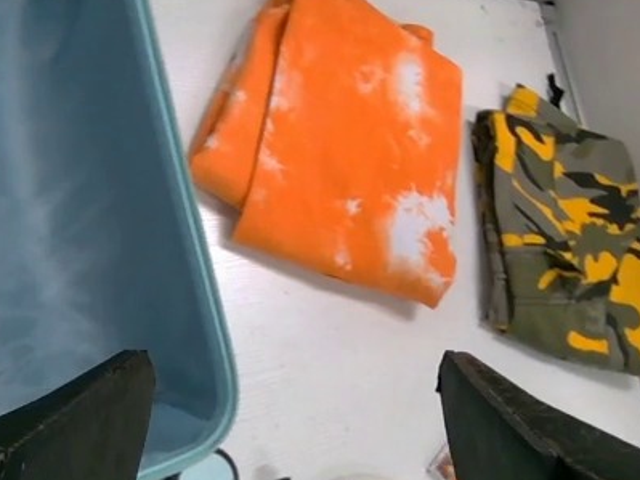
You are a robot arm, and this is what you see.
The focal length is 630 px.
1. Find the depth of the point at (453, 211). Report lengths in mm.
about 628 mm
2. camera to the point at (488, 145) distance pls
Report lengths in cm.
about 70.0 cm
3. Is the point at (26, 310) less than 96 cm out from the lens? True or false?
true
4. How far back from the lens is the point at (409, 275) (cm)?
about 57.0 cm
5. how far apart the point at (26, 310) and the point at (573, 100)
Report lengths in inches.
about 30.0 in
